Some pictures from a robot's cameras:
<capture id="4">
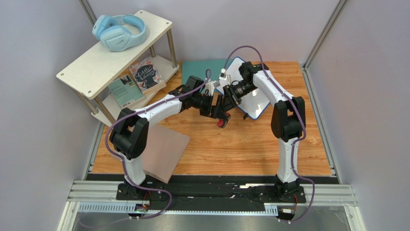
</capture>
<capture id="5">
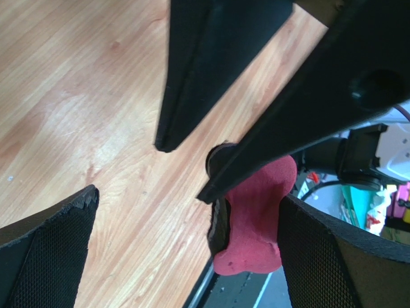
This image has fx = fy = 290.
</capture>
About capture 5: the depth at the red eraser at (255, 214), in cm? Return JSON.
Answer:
{"result_cm": 13}
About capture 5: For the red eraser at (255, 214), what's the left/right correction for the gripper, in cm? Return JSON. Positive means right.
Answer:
{"right_cm": 3}
